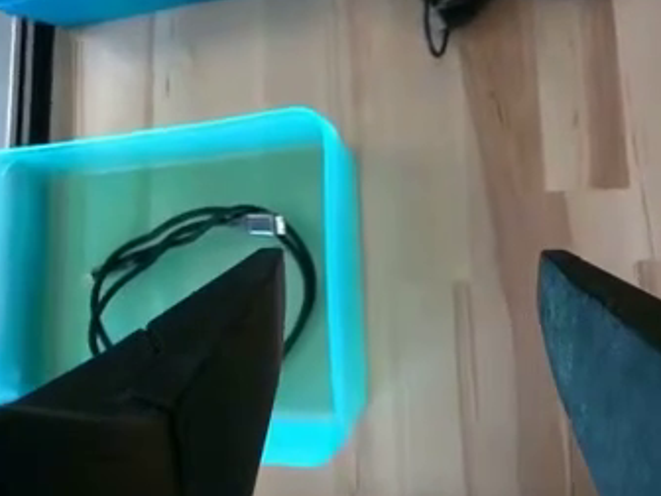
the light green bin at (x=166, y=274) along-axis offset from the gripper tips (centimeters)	29
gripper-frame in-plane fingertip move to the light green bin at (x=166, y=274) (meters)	left by 0.14, down by 0.15
